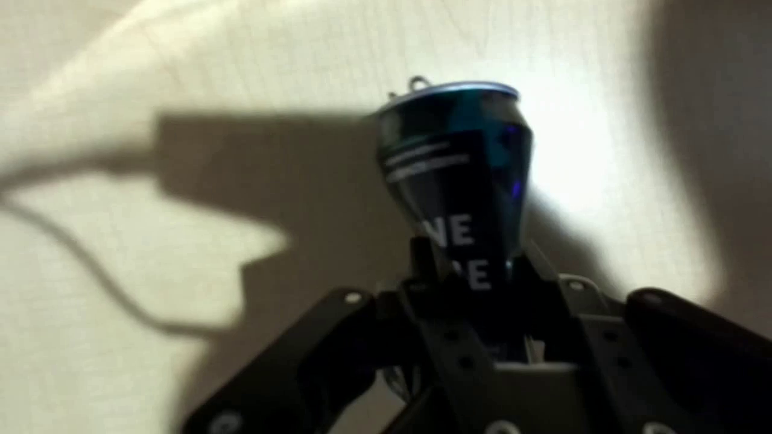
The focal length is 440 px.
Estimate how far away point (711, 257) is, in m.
0.21
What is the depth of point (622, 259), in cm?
21.5
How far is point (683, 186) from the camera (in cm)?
21.0
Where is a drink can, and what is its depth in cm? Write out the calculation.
Location: (455, 157)
Edges: (454, 83), (454, 266)
Span in pixels = 266 - 83 = 183 px
True span ≈ 5.6 cm
Distance = focal length × true span / span in pixels = 440 × 5.6 / 183 = 13.5 cm
